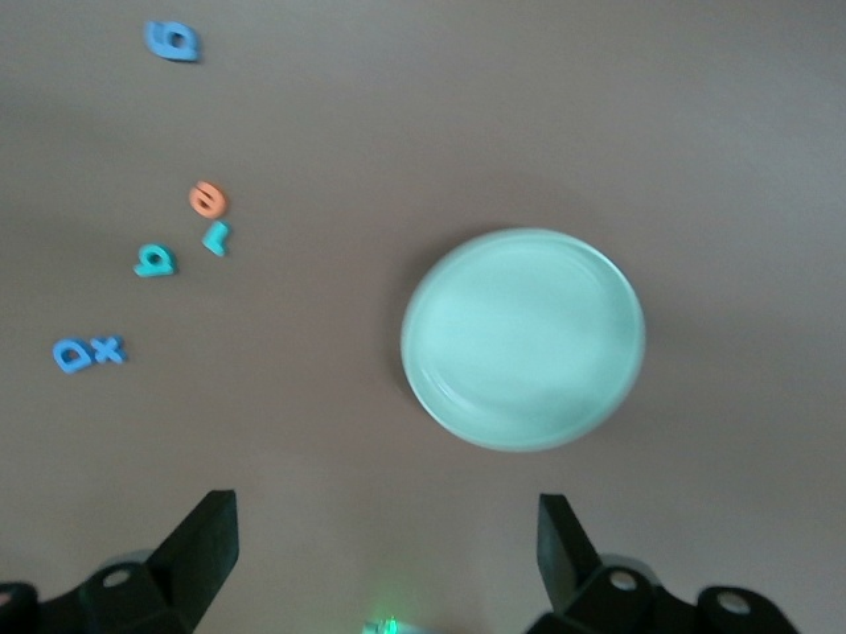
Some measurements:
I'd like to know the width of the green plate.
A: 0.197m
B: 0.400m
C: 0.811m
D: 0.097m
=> A
